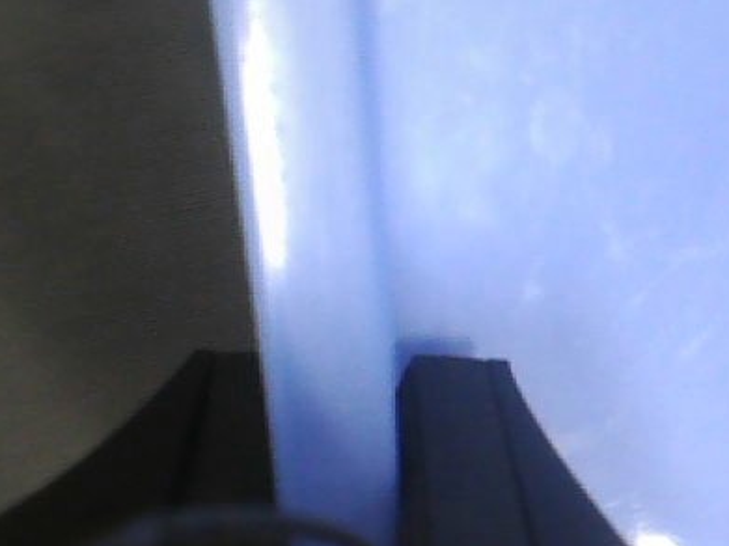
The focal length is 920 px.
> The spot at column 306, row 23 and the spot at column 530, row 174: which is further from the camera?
The spot at column 530, row 174
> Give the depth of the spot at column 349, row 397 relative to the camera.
About 9.9 cm
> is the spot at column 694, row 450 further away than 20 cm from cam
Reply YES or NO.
NO
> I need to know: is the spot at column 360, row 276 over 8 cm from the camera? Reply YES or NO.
YES
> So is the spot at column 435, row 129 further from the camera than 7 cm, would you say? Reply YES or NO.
YES
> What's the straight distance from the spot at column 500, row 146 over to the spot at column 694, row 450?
About 5.8 cm
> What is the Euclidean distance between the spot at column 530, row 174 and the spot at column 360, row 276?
About 4.1 cm
